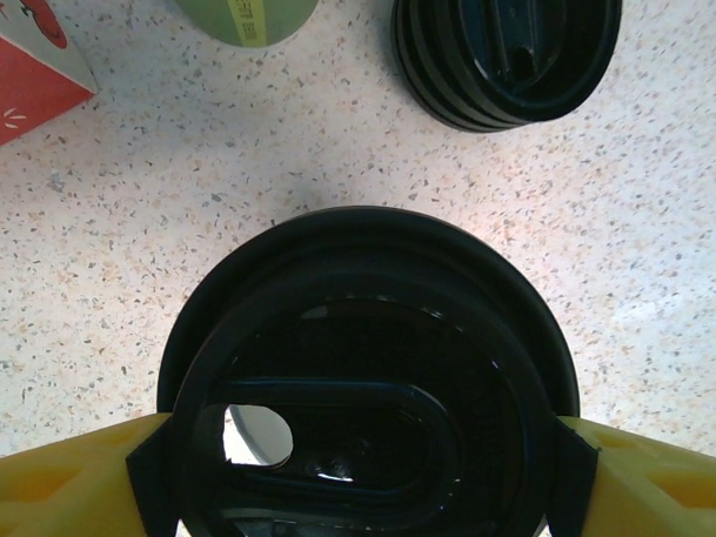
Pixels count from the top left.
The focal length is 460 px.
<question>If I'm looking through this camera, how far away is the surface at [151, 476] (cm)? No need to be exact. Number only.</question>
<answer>8</answer>
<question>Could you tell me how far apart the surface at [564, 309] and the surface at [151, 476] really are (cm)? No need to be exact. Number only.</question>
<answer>23</answer>
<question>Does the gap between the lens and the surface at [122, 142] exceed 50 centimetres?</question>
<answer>nope</answer>
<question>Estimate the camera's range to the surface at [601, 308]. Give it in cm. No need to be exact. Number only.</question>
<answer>26</answer>
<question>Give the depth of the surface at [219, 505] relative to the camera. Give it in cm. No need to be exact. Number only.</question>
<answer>8</answer>
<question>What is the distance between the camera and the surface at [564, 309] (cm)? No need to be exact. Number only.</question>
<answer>25</answer>
